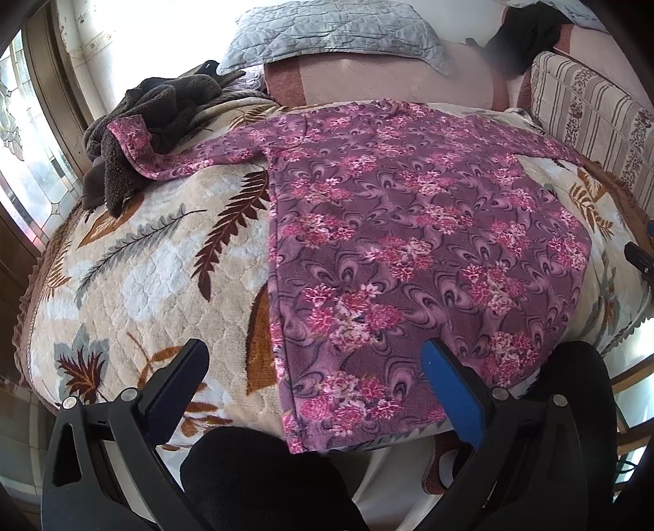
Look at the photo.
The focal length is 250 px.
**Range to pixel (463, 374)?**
Its depth is about 7.3 centimeters.

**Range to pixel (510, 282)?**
Its depth is about 18.8 centimeters.

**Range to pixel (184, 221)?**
Its depth is about 28.2 centimeters.

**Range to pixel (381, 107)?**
Its depth is about 44.3 centimeters.

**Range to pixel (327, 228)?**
Its depth is about 25.3 centimeters.

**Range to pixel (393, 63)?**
Its depth is about 49.3 centimeters.

